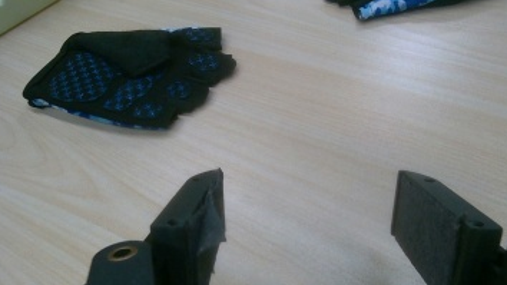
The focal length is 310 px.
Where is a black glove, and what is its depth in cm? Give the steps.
Position in the image: (131, 78)
Edge pixels: (25, 84), (227, 75)
Size in the image = sqrt((227 - 25)**2 + (84 - 75)**2) = 202 px
True size ~ 13.1 cm
Distance = focal length * true size / size in the image = 310 * 13.1 / 202 = 20.1 cm
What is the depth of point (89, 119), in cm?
19.3
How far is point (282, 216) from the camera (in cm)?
13.8
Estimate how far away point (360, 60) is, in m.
0.189
